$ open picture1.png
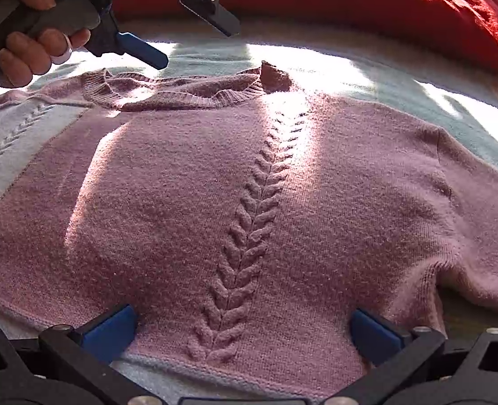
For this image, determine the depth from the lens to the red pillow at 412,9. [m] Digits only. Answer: 0.43
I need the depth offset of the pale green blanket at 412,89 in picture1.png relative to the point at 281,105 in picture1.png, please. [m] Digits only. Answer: 0.08
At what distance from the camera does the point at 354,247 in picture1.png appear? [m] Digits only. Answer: 0.16
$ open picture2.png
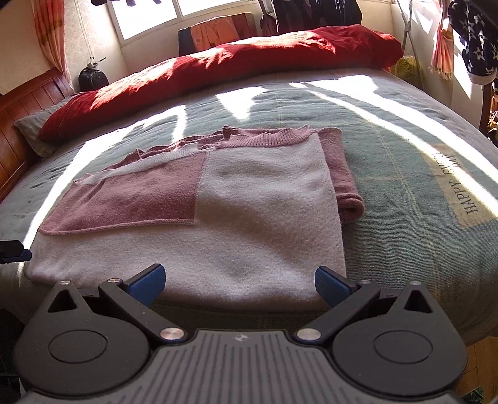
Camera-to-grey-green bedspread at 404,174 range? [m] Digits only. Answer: 0.23
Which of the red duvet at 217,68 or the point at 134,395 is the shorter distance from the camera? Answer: point at 134,395
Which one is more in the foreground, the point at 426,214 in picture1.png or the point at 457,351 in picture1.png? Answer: point at 457,351 in picture1.png
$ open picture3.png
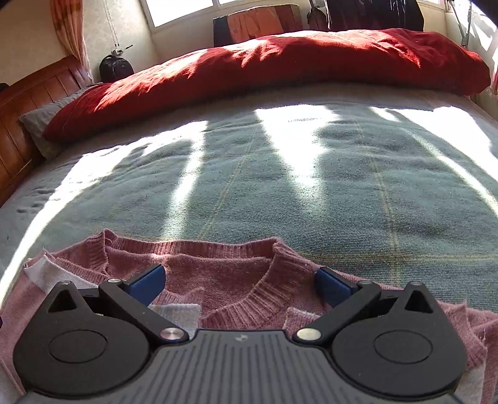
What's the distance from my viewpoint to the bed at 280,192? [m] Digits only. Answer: 0.22
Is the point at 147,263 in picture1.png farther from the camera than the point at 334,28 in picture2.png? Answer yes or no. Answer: No.
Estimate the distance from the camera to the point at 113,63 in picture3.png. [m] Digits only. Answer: 1.35
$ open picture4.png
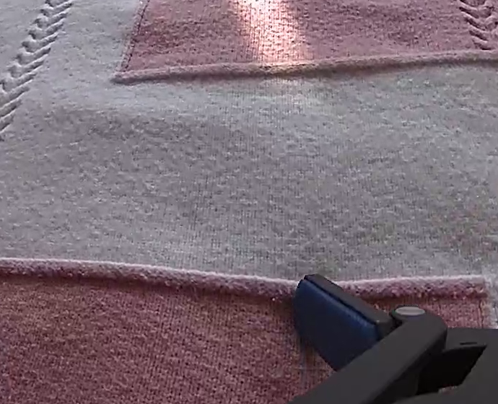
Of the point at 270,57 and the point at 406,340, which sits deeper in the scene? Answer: point at 270,57
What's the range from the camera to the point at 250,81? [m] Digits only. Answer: 0.22
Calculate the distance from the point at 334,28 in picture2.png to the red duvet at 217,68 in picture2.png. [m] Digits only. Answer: 0.57
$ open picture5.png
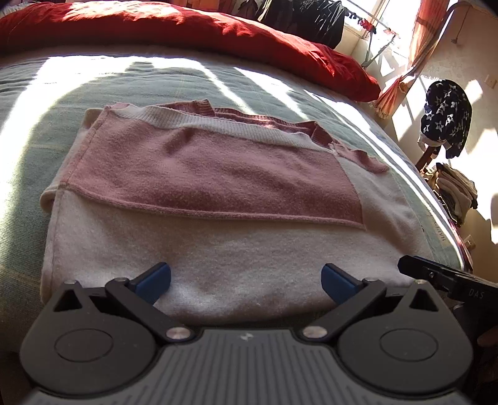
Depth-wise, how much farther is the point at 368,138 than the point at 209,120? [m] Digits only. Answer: 0.29
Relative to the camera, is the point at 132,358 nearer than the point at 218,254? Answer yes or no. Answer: Yes.
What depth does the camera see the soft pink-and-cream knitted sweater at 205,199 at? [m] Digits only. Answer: 0.18
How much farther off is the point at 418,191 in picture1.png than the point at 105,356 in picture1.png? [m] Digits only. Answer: 0.09
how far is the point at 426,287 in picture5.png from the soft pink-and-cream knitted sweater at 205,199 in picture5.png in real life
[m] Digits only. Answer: 0.16
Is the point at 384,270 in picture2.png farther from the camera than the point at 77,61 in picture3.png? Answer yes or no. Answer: No.
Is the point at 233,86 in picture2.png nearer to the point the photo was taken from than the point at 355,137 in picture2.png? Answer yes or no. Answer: No.
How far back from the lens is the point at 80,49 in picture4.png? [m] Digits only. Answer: 0.25
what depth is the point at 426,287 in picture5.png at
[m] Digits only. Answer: 0.07
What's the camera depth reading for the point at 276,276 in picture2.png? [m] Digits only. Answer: 0.17
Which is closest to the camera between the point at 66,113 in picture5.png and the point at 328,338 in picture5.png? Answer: point at 328,338 in picture5.png
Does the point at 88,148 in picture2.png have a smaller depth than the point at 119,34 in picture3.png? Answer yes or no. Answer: Yes.
